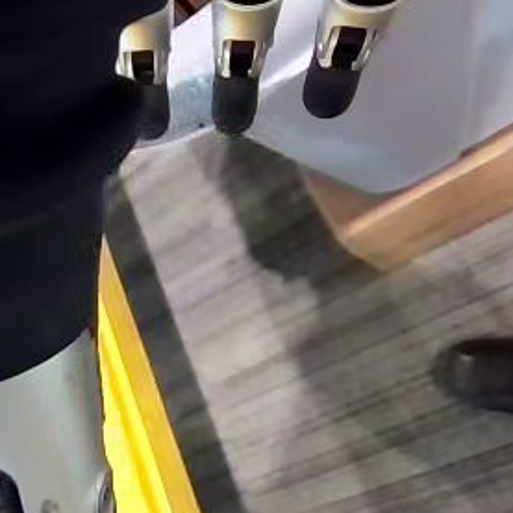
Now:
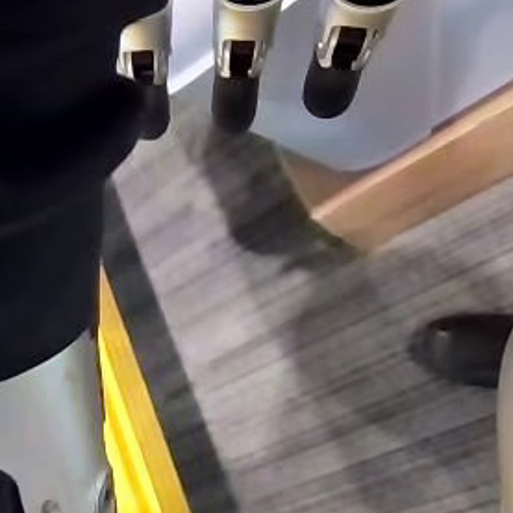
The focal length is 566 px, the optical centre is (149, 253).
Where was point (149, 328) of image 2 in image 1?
[164, 344]
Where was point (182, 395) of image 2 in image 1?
[196, 413]
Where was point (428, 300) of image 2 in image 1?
[450, 323]
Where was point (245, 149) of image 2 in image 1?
[264, 167]
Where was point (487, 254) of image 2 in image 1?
[511, 278]
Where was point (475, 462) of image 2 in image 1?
[498, 489]
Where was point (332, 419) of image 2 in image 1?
[351, 442]
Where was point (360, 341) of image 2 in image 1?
[380, 363]
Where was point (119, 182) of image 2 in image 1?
[134, 196]
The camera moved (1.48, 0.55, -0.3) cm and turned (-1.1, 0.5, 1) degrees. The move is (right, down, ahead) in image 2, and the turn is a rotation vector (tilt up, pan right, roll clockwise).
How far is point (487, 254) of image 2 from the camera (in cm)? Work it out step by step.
Match in image 1: (511, 278)
Lens distortion: small
With the camera's turn undone = (511, 278) rotated by (1.1, -0.5, -1) degrees = (504, 261)
Disparity in x = 504 − 487 = 17 px
Pixels from centre = 504 − 149 = 355 px
Depth = (focal length × move right − pixels from centre × move ahead) / disparity = (566 × 1.48 − 355 × (-0.3)) / 17 = (837.68 − (-106.5)) / 17 = 944.18 / 17 = 55.5 cm
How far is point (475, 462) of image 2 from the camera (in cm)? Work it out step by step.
Match in image 1: (498, 489)
Lens distortion: small
With the camera's turn undone = (498, 489) rotated by (1.1, -0.5, -1) degrees = (493, 469)
Disparity in x = 493 − 475 = 18 px
Pixels from centre = 493 − 149 = 344 px
Depth = (focal length × move right − pixels from centre × move ahead) / disparity = (566 × 1.48 − 344 × (-0.3)) / 18 = (837.68 − (-103.2)) / 18 = 940.88 / 18 = 52.3 cm
